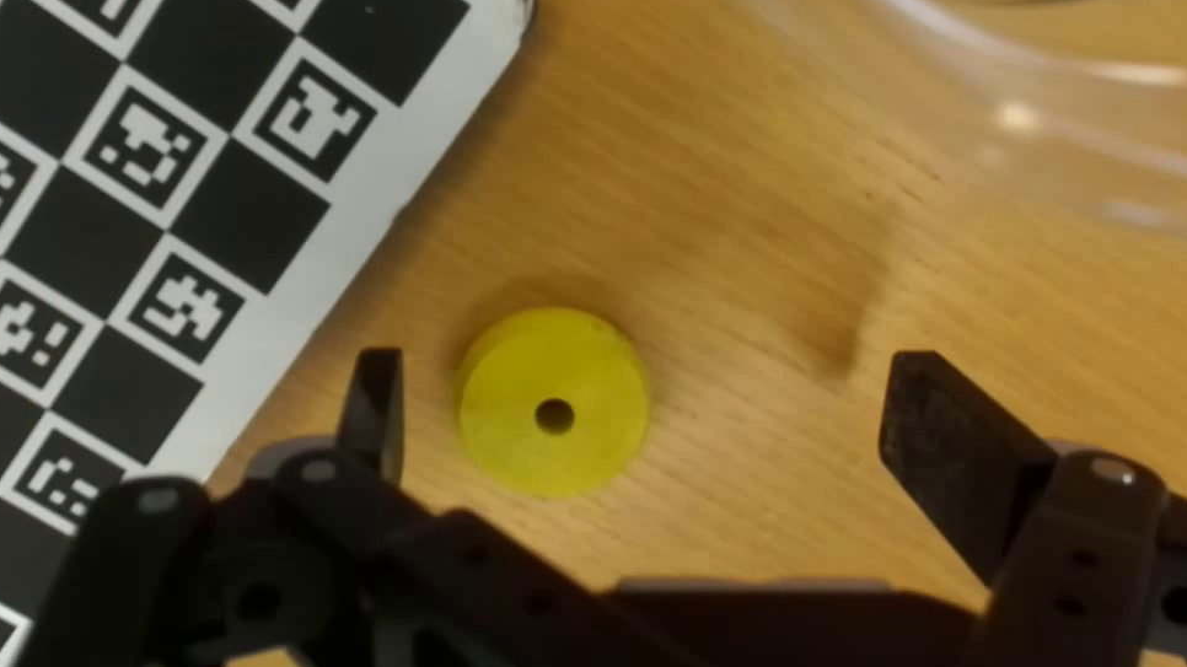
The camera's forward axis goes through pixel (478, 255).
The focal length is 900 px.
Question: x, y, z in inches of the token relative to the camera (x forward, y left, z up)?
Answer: [6.7, -0.6, -1.1]

